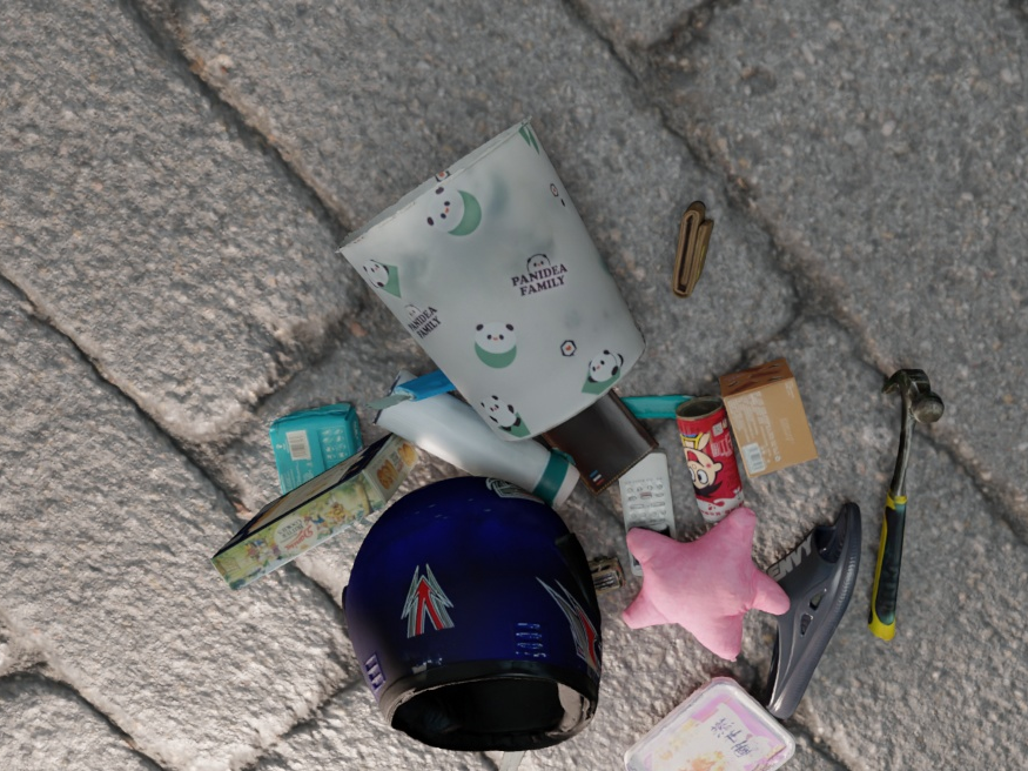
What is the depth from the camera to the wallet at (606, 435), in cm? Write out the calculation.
Opposite edges: (581, 479), (645, 426)
Physical span parallel to the image plane: about 9.1 cm
Apparent span = sqrt((645 - 581)^2 + (479 - 426)^2) = 83 px
Focal length: about 1080 px
Depth = focal length * physical span / apparent span = 1080 * 9.1 / 83 = 118.4 cm
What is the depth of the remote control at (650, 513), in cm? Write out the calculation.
Opposite edges: (627, 471), (642, 574)
Physical span parallel to the image plane: about 11.9 cm
Apparent span = sqrt((642 - 627)^2 + (574 - 471)^2) = 104 px
Depth = focal length * physical span / apparent span = 1080 * 11.9 / 104 = 123.6 cm
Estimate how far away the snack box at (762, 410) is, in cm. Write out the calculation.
Opposite edges: (750, 367), (781, 469)
Physical span parallel to the image plane: about 11.4 cm
Apparent span = sqrt((781 - 750)^2 + (469 - 367)^2) = 107 px
Depth = focal length * physical span / apparent span = 1080 * 11.4 / 107 = 115.1 cm
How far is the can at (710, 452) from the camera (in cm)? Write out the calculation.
Opposite edges: (694, 397), (723, 518)
Physical span parallel to the image plane: about 13.6 cm
Apparent span = sqrt((723 - 694)^2 + (518 - 397)^2) = 124 px
Depth = focal length * physical span / apparent span = 1080 * 13.6 / 124 = 118.5 cm
